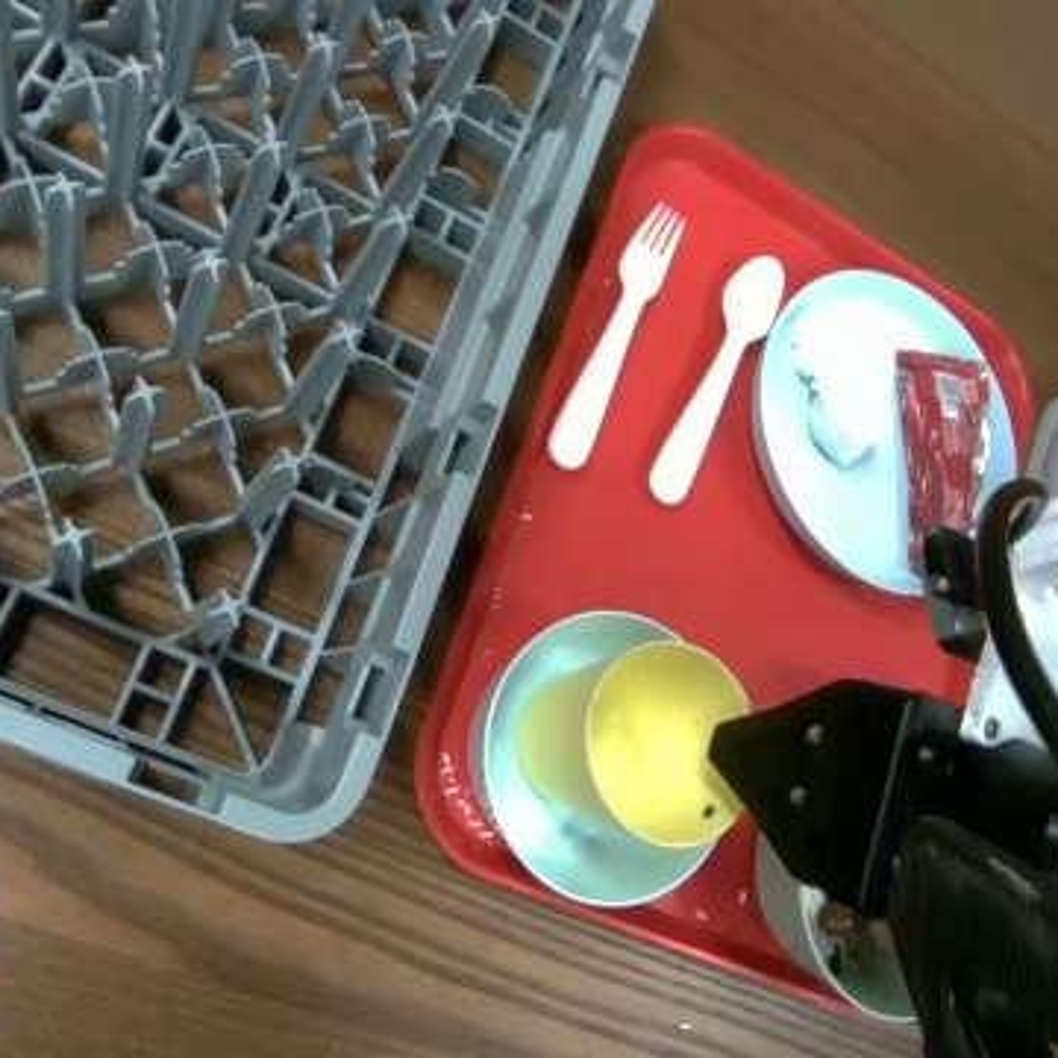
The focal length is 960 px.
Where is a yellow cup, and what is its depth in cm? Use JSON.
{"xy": [624, 718], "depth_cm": 35.0}
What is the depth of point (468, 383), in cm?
37.5
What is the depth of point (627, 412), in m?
0.48
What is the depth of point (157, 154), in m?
0.41
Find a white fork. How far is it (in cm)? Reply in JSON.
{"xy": [656, 239], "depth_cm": 50.0}
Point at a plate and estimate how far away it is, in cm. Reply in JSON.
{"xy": [844, 504], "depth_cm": 51.6}
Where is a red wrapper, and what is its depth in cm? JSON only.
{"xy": [944, 380], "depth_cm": 54.4}
